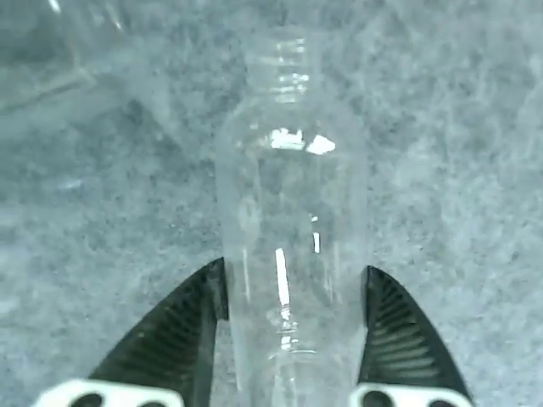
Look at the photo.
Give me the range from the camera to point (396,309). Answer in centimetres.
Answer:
10.0
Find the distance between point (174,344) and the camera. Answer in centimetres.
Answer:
8.9
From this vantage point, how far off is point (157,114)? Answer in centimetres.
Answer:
12.2
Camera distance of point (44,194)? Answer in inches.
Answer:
5.0
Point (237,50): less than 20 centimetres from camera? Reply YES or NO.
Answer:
YES
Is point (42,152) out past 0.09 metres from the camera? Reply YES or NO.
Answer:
YES
